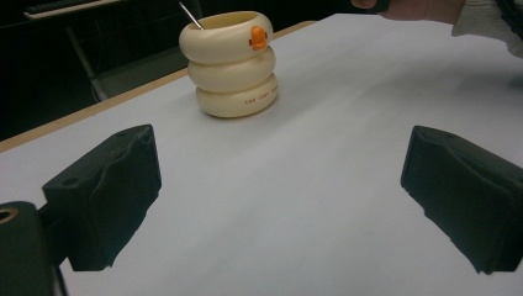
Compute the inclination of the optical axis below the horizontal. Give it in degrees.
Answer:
35 deg
